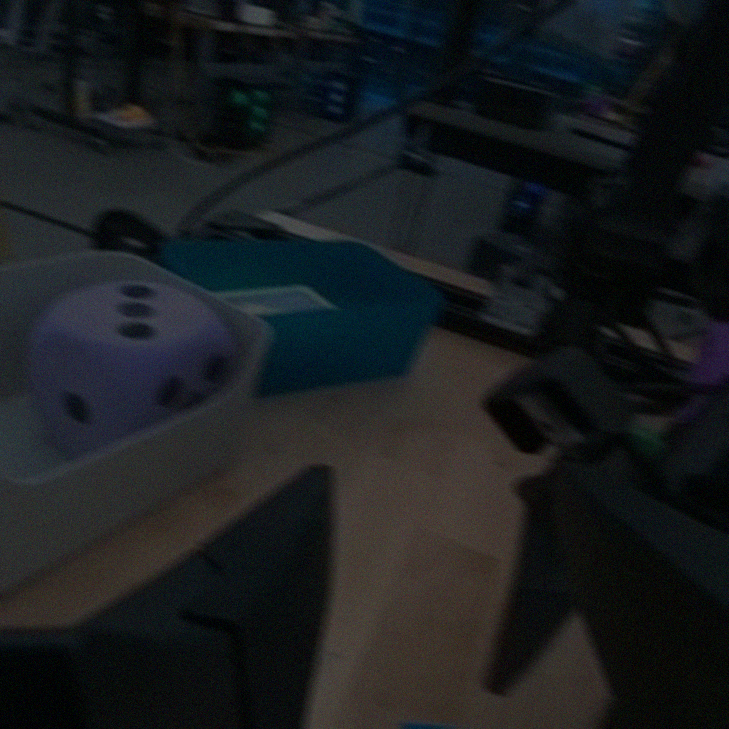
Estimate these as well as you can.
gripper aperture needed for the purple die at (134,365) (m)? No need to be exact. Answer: 0.10
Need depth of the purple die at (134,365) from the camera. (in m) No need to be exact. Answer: 0.31
